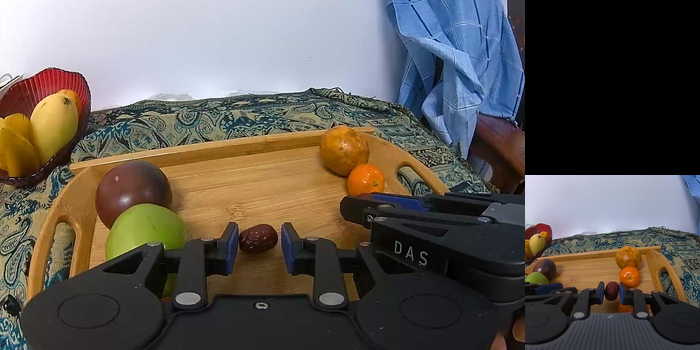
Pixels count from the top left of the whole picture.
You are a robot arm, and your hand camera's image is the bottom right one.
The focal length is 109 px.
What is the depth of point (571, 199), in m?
0.467
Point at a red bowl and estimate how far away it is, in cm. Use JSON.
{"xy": [545, 229], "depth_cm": 43.0}
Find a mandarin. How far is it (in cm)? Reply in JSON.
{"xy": [629, 276], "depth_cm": 17.5}
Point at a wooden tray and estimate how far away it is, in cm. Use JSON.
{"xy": [653, 261], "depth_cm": 21.9}
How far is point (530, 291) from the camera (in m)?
0.133
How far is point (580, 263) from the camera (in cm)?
27.3
